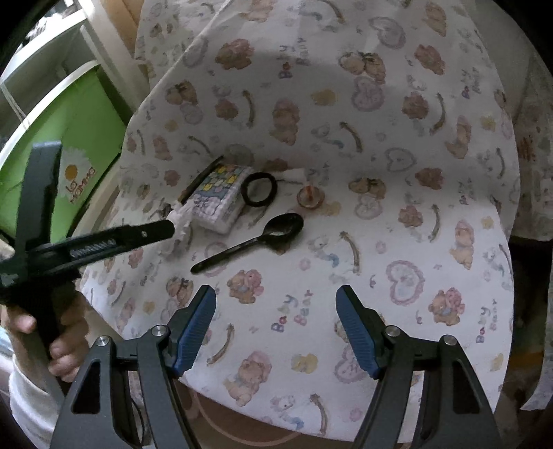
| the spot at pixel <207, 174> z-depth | 22.5 centimetres |
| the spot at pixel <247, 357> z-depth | 14.2 centimetres |
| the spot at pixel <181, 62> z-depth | 13.2 centimetres |
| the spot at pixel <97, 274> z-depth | 24.3 centimetres |
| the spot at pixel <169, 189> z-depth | 28.2 centimetres |
